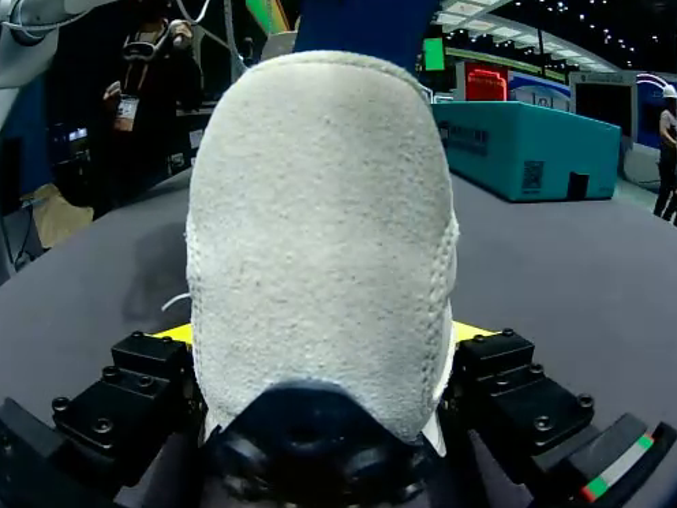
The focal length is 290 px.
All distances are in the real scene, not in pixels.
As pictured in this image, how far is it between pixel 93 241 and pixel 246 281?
0.348 m

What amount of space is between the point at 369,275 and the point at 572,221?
383 mm

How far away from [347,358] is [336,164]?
0.035m

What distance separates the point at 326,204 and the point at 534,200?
427 millimetres

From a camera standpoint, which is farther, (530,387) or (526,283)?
(526,283)

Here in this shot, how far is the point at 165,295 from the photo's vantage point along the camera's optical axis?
0.181 m

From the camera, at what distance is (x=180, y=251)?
246mm

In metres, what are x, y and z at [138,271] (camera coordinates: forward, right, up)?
(0.208, -0.172, -0.020)

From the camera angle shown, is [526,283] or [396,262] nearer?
[396,262]

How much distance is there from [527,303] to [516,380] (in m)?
0.131

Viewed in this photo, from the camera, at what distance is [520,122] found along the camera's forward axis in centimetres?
30.0

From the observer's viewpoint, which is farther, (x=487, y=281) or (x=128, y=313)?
(x=487, y=281)

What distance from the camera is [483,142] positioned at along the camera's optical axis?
399 mm

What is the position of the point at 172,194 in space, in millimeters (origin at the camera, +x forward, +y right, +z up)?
(436, -288, 96)

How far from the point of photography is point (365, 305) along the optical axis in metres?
0.051

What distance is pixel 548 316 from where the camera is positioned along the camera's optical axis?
151mm

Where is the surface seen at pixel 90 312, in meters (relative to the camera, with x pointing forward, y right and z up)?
(0.151, -0.178, -0.050)

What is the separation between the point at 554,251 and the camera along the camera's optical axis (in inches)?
8.81

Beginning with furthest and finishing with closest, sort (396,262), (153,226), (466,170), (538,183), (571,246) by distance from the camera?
(466,170)
(538,183)
(153,226)
(571,246)
(396,262)

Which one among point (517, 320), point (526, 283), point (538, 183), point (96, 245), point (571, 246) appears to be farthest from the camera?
point (538, 183)

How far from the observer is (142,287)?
0.187 m

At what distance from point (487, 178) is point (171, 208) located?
48.3 centimetres

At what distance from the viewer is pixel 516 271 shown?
203 millimetres
